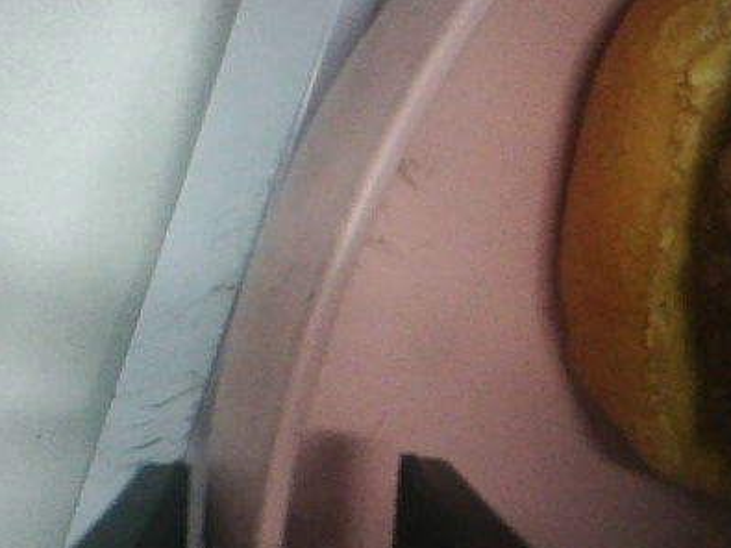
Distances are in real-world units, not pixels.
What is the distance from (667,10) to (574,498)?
0.313 feet

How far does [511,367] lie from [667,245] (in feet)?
0.12

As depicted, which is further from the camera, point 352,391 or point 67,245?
point 67,245

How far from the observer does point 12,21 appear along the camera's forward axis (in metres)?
0.15

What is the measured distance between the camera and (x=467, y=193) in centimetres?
15.0

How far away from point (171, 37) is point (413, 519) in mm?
106

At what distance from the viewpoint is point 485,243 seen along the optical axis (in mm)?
157

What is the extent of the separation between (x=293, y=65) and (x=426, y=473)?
69 mm

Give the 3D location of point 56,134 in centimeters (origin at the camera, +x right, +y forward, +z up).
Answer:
(-5.5, 16.2, 2.5)

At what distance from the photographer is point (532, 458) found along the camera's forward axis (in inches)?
7.04

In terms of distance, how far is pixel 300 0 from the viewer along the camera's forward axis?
14.8 centimetres

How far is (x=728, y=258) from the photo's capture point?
0.15 m

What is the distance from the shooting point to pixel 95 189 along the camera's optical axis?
0.17m

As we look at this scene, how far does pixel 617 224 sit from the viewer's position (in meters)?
0.15

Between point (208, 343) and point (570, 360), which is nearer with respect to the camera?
point (208, 343)

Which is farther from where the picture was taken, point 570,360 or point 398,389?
point 570,360

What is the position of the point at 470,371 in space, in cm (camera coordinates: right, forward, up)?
(1.8, 16.2, -1.7)

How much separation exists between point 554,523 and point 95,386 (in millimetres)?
95

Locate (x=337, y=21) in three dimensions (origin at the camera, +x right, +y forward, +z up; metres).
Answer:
(-0.004, 0.143, 0.039)

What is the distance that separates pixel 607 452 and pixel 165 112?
0.11 metres

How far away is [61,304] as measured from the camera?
0.557 ft
